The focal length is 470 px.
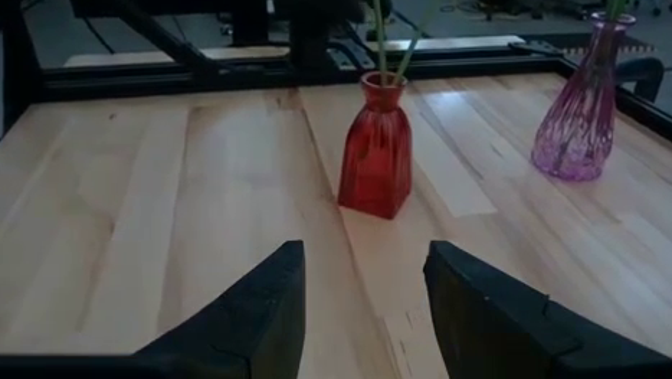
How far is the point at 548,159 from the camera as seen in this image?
1.464 ft

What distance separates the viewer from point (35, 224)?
372mm

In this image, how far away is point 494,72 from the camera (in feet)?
2.19

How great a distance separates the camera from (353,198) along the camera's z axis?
392mm

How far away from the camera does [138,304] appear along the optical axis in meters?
0.31

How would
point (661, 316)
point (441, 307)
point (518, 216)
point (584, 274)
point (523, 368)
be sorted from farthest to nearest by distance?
point (518, 216), point (584, 274), point (661, 316), point (441, 307), point (523, 368)

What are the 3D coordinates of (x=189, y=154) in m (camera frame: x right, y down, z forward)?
(-0.148, -0.035, 0.467)

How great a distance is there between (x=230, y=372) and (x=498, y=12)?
184.59 inches

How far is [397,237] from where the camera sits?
371 millimetres

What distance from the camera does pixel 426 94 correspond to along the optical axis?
24.02 inches

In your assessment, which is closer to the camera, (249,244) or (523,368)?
(523,368)

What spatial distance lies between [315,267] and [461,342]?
0.846 ft

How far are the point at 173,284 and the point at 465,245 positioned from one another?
0.22 metres

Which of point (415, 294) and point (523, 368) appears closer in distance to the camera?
point (523, 368)

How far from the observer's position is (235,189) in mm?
420

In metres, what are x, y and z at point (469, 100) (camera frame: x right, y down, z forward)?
(0.170, -0.114, 0.595)

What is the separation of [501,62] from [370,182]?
1.296 feet

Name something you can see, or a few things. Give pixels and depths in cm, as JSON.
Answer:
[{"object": "red vase", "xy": [376, 150], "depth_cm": 37.2}, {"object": "purple vase", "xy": [577, 120], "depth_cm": 42.4}]
